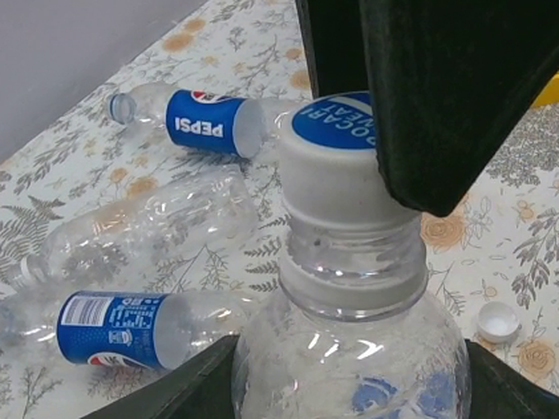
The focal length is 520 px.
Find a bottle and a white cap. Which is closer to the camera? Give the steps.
Bottle: pixel (351, 382), depth ~ 11.0 cm
White cap: pixel (333, 190), depth ~ 8.9 cm
Compare the depths: 8.9 < 11.0
Closer to the camera: white cap
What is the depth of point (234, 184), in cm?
48.4
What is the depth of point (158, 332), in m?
0.364
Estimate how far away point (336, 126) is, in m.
0.093
